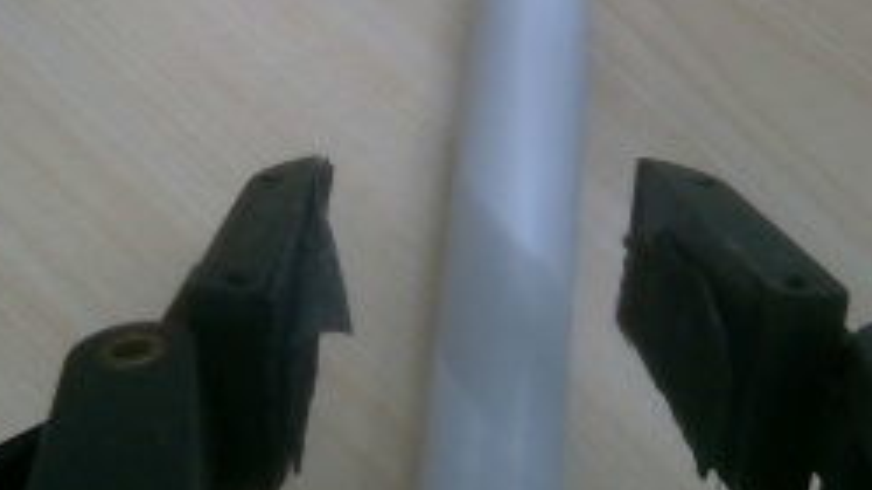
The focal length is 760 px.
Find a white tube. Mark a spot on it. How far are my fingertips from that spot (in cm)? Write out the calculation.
Where the fingertips would meet: at (468, 208), depth ≈ 11.2 cm
White tube: at (495, 428), depth ≈ 13.6 cm
Forward = object depth - fingertip depth = 13.6 - 11.2 = 2.4 cm
Right of the fingertips ≈ 0.7 cm
Down from the fingertips ≈ 4.1 cm
Distance = √(forward² + right² + down²) = √(2.4² + 0.7² + 4.1²) = 4.8 cm
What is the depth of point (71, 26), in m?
0.167
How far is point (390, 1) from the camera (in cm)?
17.7
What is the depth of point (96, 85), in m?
0.165
